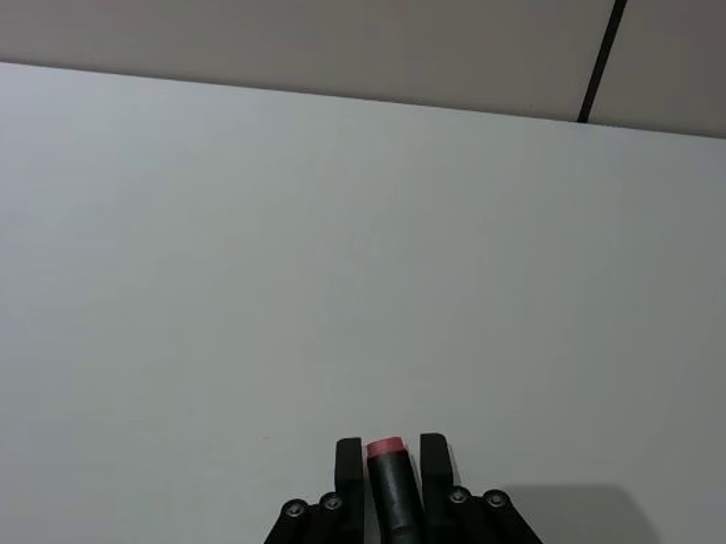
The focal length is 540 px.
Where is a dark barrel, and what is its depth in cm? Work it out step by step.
Pixel: (395, 502)
Endpoints: (375, 506), (419, 498)
Apparent size = sqrt((419 - 375)^2 + (506 - 498)^2) = 45 px
True size: about 1.2 cm
Distance from the camera = focal length * true size / apparent size = 540 * 1.2 / 45 = 14.4 cm
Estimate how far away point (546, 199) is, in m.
0.241
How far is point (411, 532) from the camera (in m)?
0.145
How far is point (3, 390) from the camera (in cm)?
19.6
